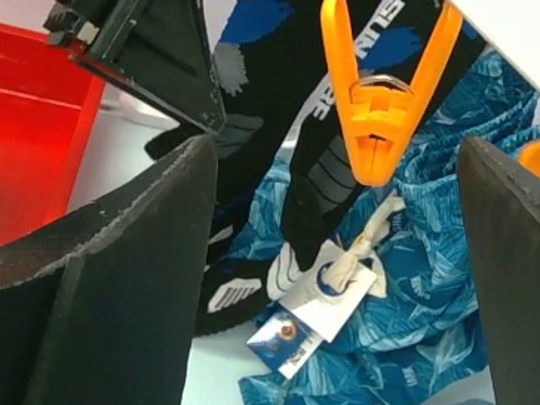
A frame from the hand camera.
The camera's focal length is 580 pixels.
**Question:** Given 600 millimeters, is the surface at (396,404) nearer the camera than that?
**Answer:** Yes.

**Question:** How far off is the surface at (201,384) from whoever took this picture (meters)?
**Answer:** The depth is 0.517 meters.

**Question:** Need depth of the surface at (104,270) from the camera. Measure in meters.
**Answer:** It's roughly 0.090 meters from the lens.

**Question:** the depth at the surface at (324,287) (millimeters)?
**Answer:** It's roughly 438 millimeters from the lens.

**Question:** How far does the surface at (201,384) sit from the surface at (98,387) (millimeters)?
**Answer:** 445 millimeters or so.

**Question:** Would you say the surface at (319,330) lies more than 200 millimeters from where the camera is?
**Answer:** Yes.

